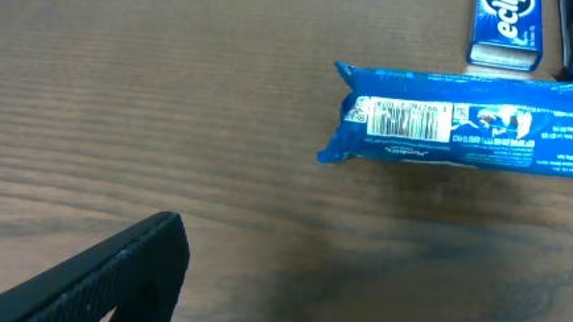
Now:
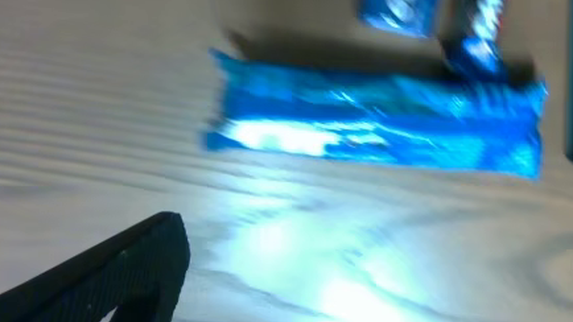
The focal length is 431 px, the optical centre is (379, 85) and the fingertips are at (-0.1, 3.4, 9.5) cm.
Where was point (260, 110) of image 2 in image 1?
[381, 87]
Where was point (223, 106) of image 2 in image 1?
[341, 112]
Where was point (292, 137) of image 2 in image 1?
[417, 114]
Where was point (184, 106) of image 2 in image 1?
[297, 138]
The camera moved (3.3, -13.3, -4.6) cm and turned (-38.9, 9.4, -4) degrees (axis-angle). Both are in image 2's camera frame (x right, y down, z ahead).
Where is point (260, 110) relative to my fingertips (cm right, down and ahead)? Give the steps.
In image 1: (381, 87)
Lens distortion: small
With the camera's turn undone = (381, 87) rotated by (38.9, -9.4, 4) degrees = (309, -266)
Shift in y = -266 - 110 = -376 px
Pixels from centre = -266 - 85 = -351 px
Depth = (focal length × move down - pixels from centre × move ahead) / shift = (431 × (-13.3) - (-351) × (-4.6)) / (-376) = (-5732.3 - 1614.6) / (-376) = -7346.9 / (-376) = 19.5 cm
Right of the camera = (x - centre x) × depth / focal length = (260 - 379) × 19.5 / 431 = -5.4 cm
Down from the camera = (y - centre y) × depth / focal length = (110 - 85) × 19.5 / 431 = 1.1 cm
Offset = (right, down, depth) - fingertips = (-5.4, 1.1, 19.5) - (-0.1, 3.4, 9.5) = (-5.3, -2.3, 10.0) cm
Is that point where the fingertips would close? no
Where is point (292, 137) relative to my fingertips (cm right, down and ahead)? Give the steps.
In image 1: (417, 114)
Lens distortion: small
With the camera's turn undone = (417, 114) rotated by (38.9, -9.4, 4) degrees = (353, -217)
Shift in y = -217 - 137 = -354 px
Pixels from centre = -217 - 85 = -302 px
Depth = (focal length × move down - pixels from centre × move ahead) / shift = (431 × (-13.3) - (-302) × (-4.6)) / (-354) = (-5732.3 - 1389.2) / (-354) = -7121.5 / (-354) = 20.1 cm
Right of the camera = (x - centre x) × depth / focal length = (292 - 379) × 20.1 / 431 = -4.1 cm
Down from the camera = (y - centre y) × depth / focal length = (137 - 85) × 20.1 / 431 = 2.4 cm
Offset = (right, down, depth) - fingertips = (-4.1, 2.4, 20.1) - (-0.1, 3.4, 9.5) = (-4.0, -1.0, 10.6) cm
Is that point where the fingertips would close? no
